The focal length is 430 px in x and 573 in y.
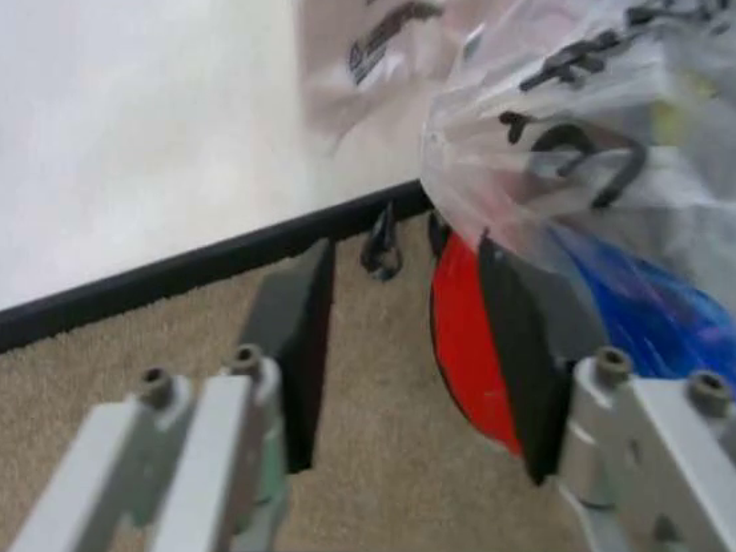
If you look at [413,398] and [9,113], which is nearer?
[9,113]

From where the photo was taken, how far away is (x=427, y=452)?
1.566 ft

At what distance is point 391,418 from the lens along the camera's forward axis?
0.492 metres

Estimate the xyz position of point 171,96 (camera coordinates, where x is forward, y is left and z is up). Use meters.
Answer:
(0.379, 0.172, 0.118)

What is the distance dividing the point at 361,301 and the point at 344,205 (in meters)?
0.094

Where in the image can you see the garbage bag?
(644, 96)

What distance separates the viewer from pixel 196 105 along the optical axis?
15.45 inches

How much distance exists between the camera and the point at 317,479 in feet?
1.507

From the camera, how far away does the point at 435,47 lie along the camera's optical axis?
1.371 ft

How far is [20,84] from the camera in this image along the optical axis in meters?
0.332

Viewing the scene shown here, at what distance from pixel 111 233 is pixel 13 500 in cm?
22.0

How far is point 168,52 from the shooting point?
1.162 feet

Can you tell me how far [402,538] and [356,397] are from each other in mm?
123

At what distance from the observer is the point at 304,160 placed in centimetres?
47.9

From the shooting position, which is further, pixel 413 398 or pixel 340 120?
pixel 413 398

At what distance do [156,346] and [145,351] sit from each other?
1.2cm

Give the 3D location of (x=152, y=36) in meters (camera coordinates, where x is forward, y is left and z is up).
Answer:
(0.342, 0.171, 0.142)

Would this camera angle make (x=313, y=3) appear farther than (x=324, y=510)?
No
